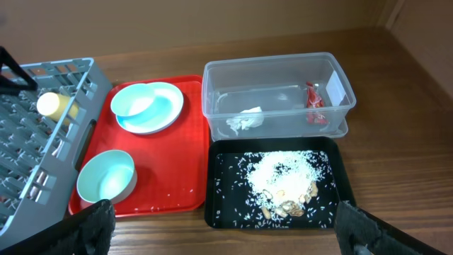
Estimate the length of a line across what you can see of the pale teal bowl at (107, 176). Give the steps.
Physical span ≈ 11.8 cm
Edges: (78, 177), (136, 177)
Apparent span = 136 - 78 = 58 px
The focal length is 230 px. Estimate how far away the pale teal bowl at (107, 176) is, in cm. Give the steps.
Distance = focal length * physical span / apparent span = 230 * 11.8 / 58 = 46.8 cm
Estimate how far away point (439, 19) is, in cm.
58.0
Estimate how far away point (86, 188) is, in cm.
46.6
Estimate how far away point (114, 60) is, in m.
0.805
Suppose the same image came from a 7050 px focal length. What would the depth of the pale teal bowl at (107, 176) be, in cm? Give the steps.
Distance = focal length * physical span / apparent span = 7050 * 11.8 / 58 = 1434.3 cm
